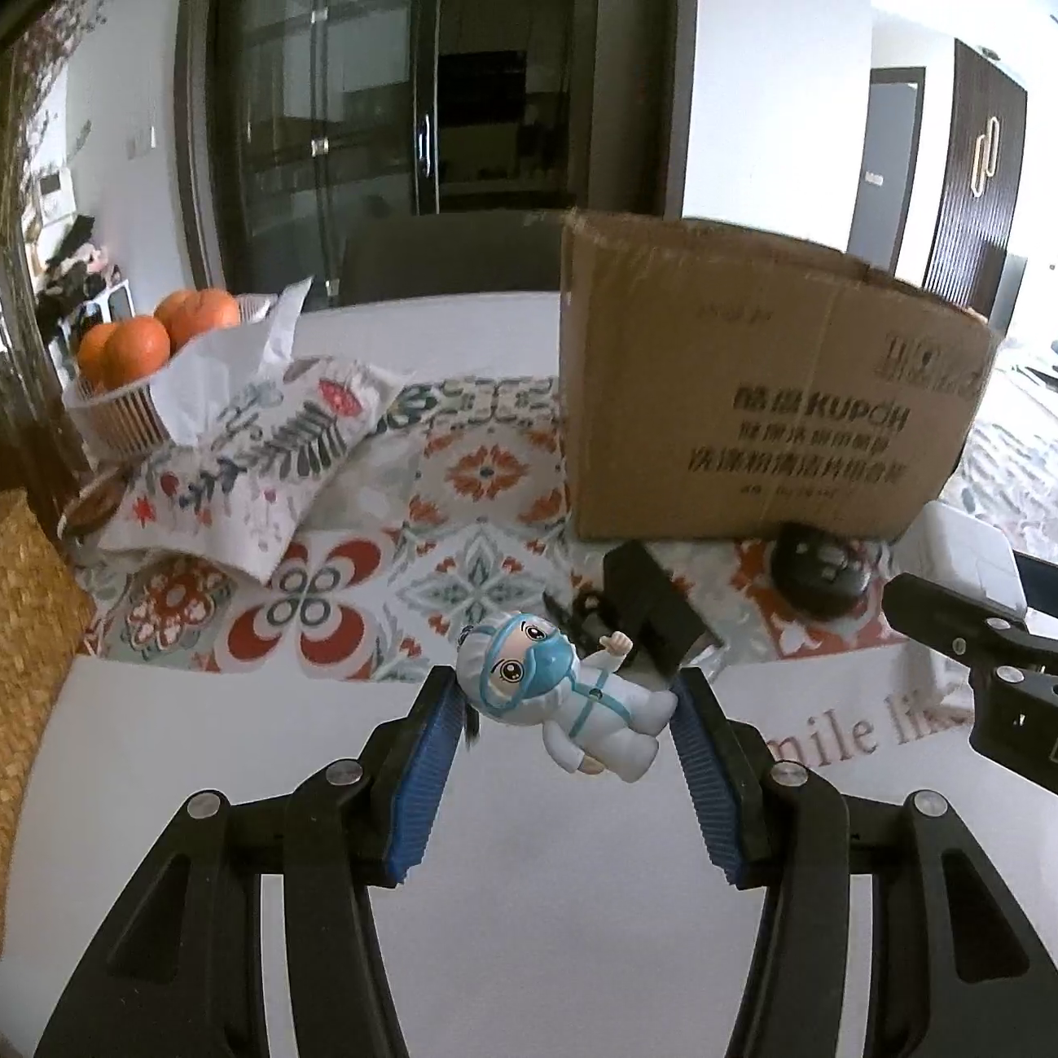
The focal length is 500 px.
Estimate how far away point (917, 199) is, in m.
1.765
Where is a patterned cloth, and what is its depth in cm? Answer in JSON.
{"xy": [441, 526], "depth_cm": 27.3}
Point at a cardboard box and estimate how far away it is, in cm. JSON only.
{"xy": [749, 383], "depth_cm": 19.6}
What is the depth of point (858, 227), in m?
2.650
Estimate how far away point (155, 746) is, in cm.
16.4
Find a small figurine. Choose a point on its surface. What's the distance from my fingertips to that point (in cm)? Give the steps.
Where the fingertips would meet: pixel (564, 683), depth ≈ 13.1 cm
Small figurine: pixel (523, 673), depth ≈ 10.1 cm
Forward = object depth - fingertip depth = 10.1 - 13.1 = -3.0 cm
Right of the fingertips ≈ -0.8 cm
Down from the fingertips ≈ -1.0 cm
Straight-line distance = √(forward² + right² + down²) = √((-3.0)² + (-0.8)² + (-1.0)²) = 3.3 cm
